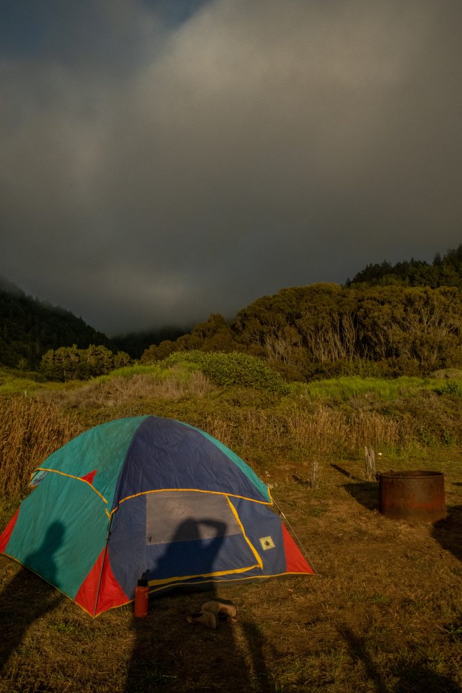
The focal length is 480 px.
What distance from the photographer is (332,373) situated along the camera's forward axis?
109ft

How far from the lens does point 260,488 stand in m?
5.77

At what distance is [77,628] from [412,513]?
537cm

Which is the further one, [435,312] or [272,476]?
[435,312]

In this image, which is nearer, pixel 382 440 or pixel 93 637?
pixel 93 637

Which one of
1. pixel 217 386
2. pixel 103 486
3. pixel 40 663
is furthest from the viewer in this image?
pixel 217 386

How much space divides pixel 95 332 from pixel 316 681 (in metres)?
72.0

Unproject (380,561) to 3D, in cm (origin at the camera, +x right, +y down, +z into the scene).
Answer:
(184, 264, 589)

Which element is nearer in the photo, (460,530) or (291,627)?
(291,627)

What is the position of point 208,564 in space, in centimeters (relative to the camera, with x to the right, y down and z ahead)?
(-25, 234, 515)

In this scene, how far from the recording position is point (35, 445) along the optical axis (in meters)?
9.53

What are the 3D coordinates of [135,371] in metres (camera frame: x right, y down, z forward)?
(-4.88, 1.26, 24.50)

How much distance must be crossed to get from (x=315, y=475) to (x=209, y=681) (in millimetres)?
6973

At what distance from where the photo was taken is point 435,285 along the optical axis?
42562 mm

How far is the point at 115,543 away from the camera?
4820 mm

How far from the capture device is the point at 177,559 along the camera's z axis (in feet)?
16.7

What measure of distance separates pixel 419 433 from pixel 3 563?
494 inches

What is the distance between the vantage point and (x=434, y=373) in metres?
27.3

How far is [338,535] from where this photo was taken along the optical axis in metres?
7.02

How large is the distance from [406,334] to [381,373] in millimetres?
3752

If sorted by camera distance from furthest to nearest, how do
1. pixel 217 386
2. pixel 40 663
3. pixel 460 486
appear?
pixel 217 386 > pixel 460 486 > pixel 40 663

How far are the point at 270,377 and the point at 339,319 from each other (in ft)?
52.6

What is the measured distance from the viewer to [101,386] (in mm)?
21750
